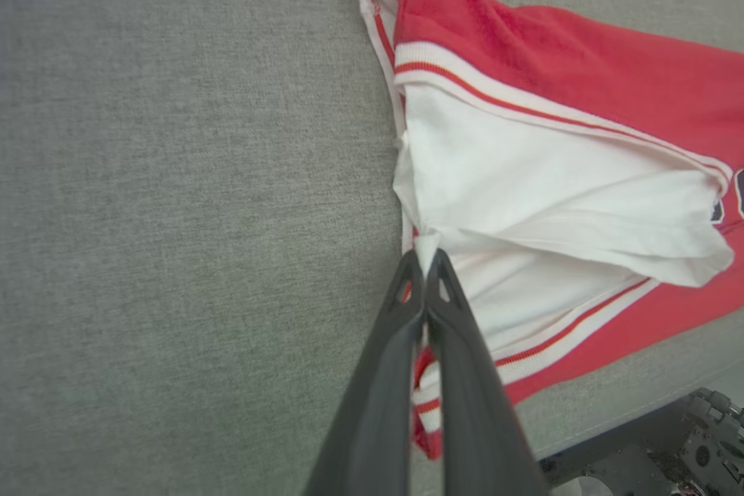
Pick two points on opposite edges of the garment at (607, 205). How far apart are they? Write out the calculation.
Actual size ≈ 17.8 cm
Endpoints: (607, 25), (607, 363)
Apparent size = 363 - 25 = 338 px
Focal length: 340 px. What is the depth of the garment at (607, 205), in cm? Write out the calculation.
Depth = focal length * actual size / apparent size = 340 * 17.8 / 338 = 17.9 cm
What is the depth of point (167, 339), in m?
0.119
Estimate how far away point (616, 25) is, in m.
0.187
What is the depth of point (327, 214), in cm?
13.6
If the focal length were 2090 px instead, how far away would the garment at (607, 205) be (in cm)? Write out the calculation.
Depth = focal length * actual size / apparent size = 2090 * 17.8 / 338 = 110.1 cm
